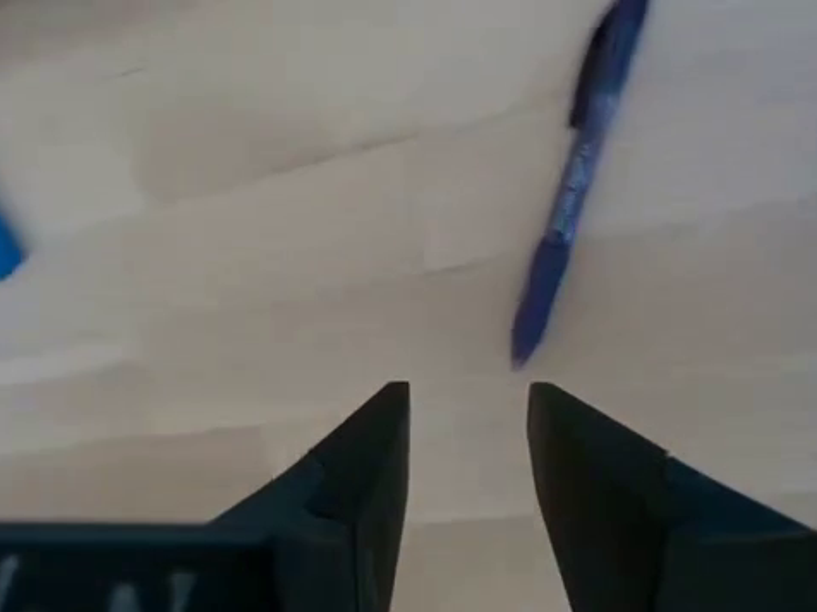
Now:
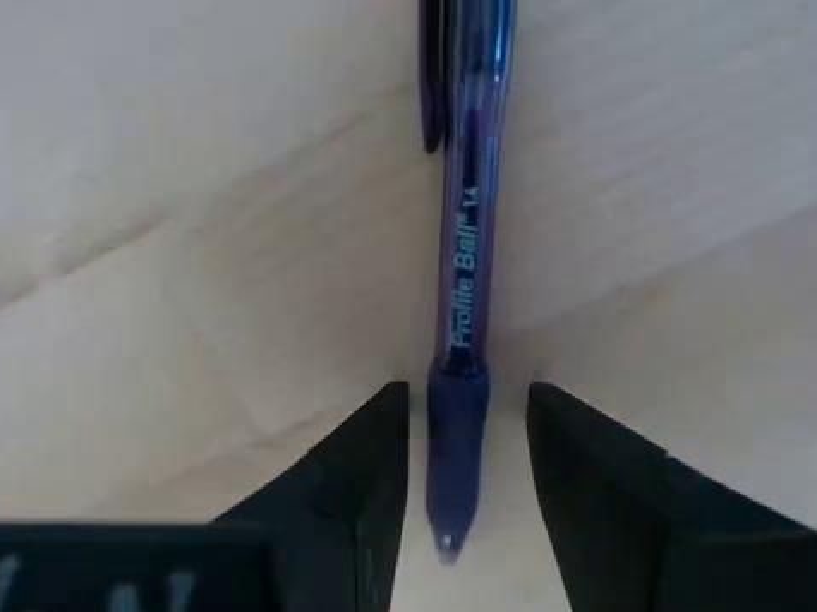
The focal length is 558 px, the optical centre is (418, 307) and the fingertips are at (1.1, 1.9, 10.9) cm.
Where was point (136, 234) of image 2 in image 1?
[397, 140]
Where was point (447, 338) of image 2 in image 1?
[553, 224]
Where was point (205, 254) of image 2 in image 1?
[431, 158]
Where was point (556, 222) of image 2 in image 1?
[632, 176]
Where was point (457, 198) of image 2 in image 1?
[578, 149]
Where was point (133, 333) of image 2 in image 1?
[377, 194]
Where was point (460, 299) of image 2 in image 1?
[567, 203]
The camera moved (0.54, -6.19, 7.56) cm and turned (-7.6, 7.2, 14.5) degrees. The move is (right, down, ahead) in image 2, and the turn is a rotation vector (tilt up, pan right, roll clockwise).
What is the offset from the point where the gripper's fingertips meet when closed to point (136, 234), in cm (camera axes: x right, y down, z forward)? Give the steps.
Match in image 1: (397, 140)
Lens distortion: small
Corrected for the turn = (397, 140) rotated by (7.6, -7.2, -14.5) degrees = (270, 73)
Shift in y = 73 - 234 = -161 px
Pixels from centre = 73 - 307 = -234 px
Depth = (focal length · move down - pixels from centre · move ahead) / shift = (558 · (-6.19) - (-234) · 7.56) / (-161) = (-3454.02 - (-1769.04)) / (-161) = -1684.98 / (-161) = 10.5 cm
Right of the camera = (x - centre x) · depth / focal length = (136 - 418) · 10.5 / 558 = -5.3 cm
Down from the camera = (y - centre y) · depth / focal length = (234 - 307) · 10.5 / 558 = -1.4 cm
Offset = (right, down, depth) - fingertips = (-5.3, -1.4, 10.5) - (1.1, 1.9, 10.9) = (-6.4, -3.3, -0.4) cm
Is that point where the fingertips would close? no
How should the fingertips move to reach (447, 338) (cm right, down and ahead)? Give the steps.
Match in image 1: (553, 224)
Lens distortion: small
Corrected for the turn = (553, 224) rotated by (7.6, -7.2, -14.5) degrees = (450, 126)
Shift in y = 126 - 338 = -212 px
Pixels from centre = 126 - 307 = -181 px
Depth = (focal length · move down - pixels from centre · move ahead) / shift = (558 · (-6.19) - (-181) · 7.56) / (-212) = (-3454.02 - (-1368.36)) / (-212) = -2085.66 / (-212) = 9.8 cm
Right of the camera = (x - centre x) · depth / focal length = (447 - 418) · 9.8 / 558 = 0.5 cm
Down from the camera = (y - centre y) · depth / focal length = (338 - 307) · 9.8 / 558 = 0.5 cm
Offset = (right, down, depth) - fingertips = (0.5, 0.5, 9.8) - (1.1, 1.9, 10.9) = (-0.6, -1.4, -1.1) cm
Is that point where the fingertips would close? maybe
